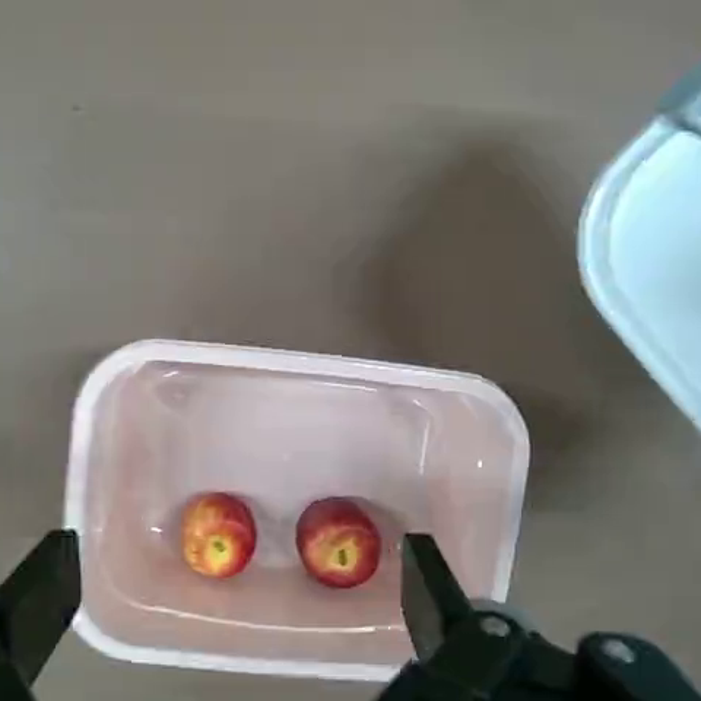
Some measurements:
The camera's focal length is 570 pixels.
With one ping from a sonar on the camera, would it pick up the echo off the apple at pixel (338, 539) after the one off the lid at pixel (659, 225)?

Yes

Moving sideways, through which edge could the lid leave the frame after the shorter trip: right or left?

Right

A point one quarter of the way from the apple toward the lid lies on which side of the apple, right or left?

Right

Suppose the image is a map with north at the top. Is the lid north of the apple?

Yes

